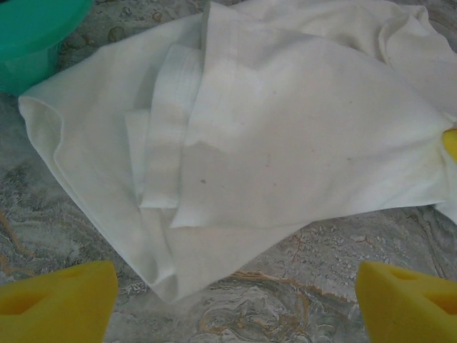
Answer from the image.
In the left-right direction, how far is the teal basket at (36,28) from the fingers? (Unit: centimeters)
It's 5.4cm to the left.
How much reach is still needed along the approach axis to get level with the teal basket at (36,28)? (Unit: centimeters)
1.5cm or so.
In the camera on the hand, the teal basket at (36,28) is how much up or down from the gripper center line? (Unit: centimeters)
7.4cm up in the tool frame.
